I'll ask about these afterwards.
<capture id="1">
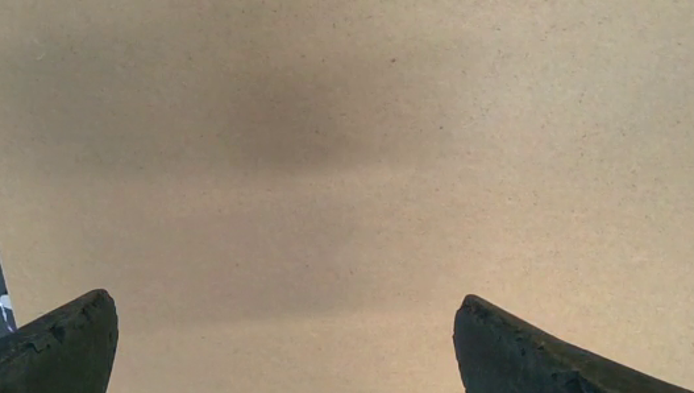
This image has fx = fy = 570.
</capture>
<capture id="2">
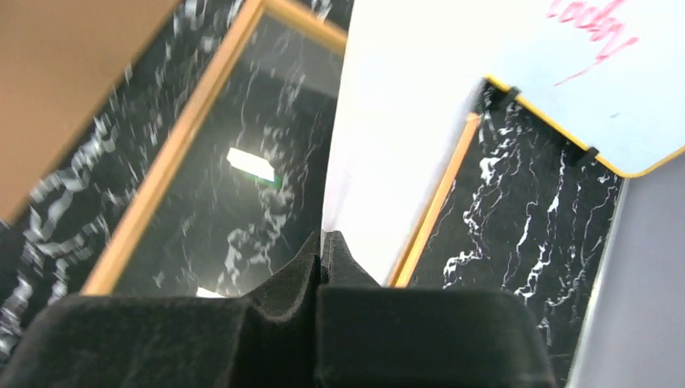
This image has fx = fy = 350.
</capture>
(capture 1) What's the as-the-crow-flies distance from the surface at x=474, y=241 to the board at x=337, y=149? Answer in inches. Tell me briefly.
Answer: Estimated: 2.5 inches.
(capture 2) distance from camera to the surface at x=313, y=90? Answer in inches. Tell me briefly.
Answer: 17.6 inches or so.
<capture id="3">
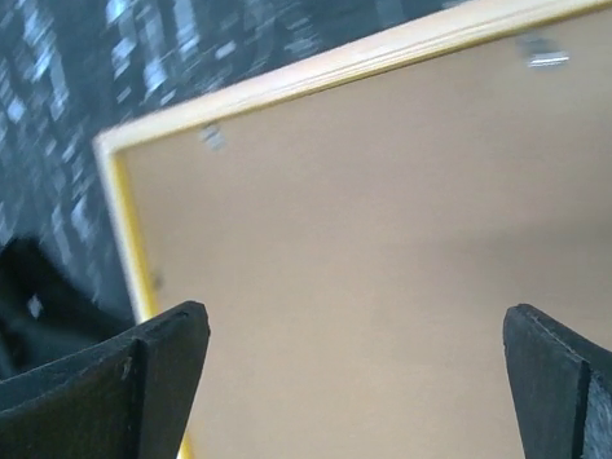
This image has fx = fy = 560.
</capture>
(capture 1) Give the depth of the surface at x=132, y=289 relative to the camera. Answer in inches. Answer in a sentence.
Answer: That's 8.9 inches.
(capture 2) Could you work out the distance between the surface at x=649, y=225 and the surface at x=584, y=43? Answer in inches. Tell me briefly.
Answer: Straight line: 12.3 inches.
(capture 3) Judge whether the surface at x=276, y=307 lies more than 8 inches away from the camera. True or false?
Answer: true
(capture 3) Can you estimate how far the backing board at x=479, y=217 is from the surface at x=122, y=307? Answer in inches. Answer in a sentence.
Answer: It's about 14.4 inches.
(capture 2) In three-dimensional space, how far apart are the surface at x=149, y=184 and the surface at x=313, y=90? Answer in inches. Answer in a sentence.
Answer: They're about 8.9 inches apart.
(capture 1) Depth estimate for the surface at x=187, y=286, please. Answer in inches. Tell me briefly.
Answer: About 8.9 inches.
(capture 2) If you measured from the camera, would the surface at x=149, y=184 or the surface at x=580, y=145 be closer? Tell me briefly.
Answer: Going with the surface at x=149, y=184.
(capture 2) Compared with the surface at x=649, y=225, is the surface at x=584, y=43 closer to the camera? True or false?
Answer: true
